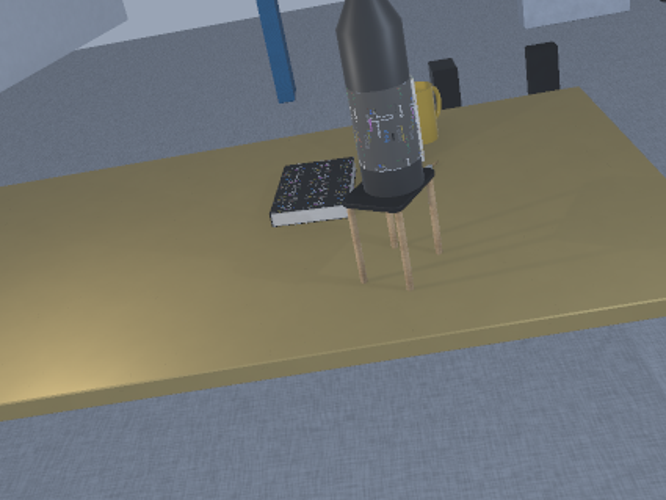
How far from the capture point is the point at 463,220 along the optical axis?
50.99 inches

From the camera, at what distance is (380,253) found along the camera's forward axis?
4.107ft

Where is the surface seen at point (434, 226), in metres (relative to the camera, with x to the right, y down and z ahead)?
(0.153, -0.035, 1.192)

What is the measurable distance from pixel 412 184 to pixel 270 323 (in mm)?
282

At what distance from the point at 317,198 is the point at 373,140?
1.159ft

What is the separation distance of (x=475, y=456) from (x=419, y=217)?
641 millimetres

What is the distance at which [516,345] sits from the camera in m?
2.00

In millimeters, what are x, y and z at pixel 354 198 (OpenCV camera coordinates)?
(31, -73, 1119)

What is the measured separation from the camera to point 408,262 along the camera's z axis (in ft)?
3.68

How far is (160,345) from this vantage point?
1.14 m

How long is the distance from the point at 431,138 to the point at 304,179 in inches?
11.41

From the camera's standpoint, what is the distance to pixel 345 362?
3.487 feet

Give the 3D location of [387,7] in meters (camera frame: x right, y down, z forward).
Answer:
(0.070, -0.309, 0.998)

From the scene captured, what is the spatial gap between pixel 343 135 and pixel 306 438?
0.70 m

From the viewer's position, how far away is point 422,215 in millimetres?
1334

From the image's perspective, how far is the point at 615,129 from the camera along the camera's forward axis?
149.4 centimetres

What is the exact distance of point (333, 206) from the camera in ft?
4.48

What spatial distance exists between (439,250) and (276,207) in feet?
1.08
